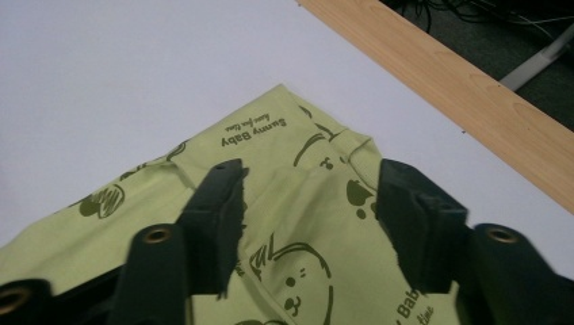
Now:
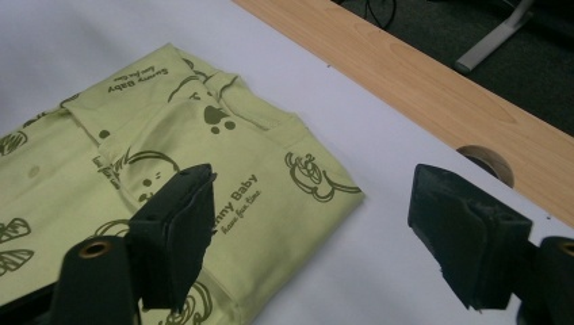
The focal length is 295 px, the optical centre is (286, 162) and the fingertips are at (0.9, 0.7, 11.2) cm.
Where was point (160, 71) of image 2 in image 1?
[277, 121]
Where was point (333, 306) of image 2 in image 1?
out of view
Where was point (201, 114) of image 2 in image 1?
[343, 191]
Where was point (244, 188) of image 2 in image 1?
[411, 301]
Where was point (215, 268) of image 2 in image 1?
out of view
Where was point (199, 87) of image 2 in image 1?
[330, 150]
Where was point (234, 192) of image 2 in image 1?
[400, 306]
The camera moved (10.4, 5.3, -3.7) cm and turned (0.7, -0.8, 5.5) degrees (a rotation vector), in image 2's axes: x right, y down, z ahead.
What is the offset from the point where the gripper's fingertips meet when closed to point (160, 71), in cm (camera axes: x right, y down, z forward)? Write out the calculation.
In image 1: (277, 121)
Lens distortion: small
Corrected for the turn = (277, 121) rotated by (-0.7, 0.8, -5.5) degrees = (277, 126)
Disparity in x = 277 - 160 = 117 px
Pixels from centre = 277 - 286 = -9 px
Depth = (focal length × move right - pixels from centre × move ahead) / disparity = (295 × 10.4 - (-9) × (-3.7)) / 117 = (3068 - 33.3) / 117 = 3034.7 / 117 = 25.9 cm
Right of the camera = (x - centre x) × depth / focal length = (160 - 286) × 25.9 / 295 = -11.1 cm
Down from the camera = (y - centre y) × depth / focal length = (71 - 162) × 25.9 / 295 = -8.0 cm
From the fingertips = (right, down, depth) - fingertips = (-11.1, -8.0, 25.9) - (0.9, 0.7, 11.2) = (-12.0, -8.7, 14.7) cm
Between the fingers? no
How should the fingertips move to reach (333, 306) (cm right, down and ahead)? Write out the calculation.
In image 1: out of view, so can't triangulate
Depth ≈ 17.1 cm
Right of the camera = (x - centre x) × depth / focal length = (333 - 286) × 17.1 / 295 = 2.7 cm
Down from the camera = (y - centre y) × depth / focal length = (306 - 162) × 17.1 / 295 = 8.3 cm
From the fingertips = (right, down, depth) - fingertips = (2.7, 8.3, 17.1) - (0.9, 0.7, 11.2) = (1.8, 7.6, 5.9) cm
Between the fingers? no
